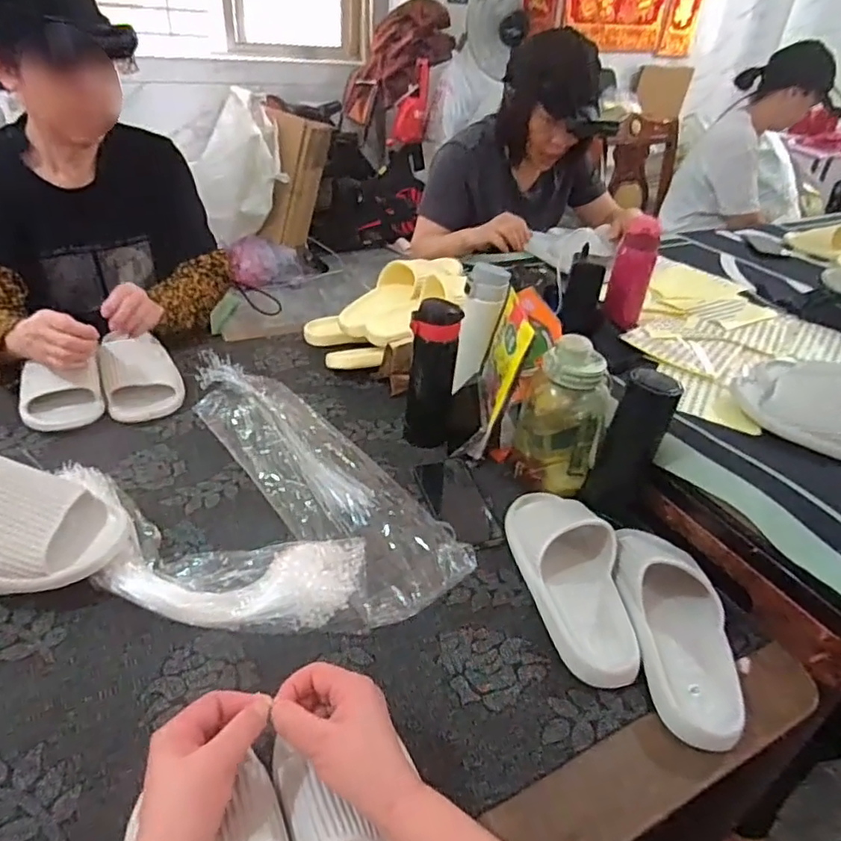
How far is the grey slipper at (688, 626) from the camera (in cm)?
63.3
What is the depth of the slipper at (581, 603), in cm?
68.1
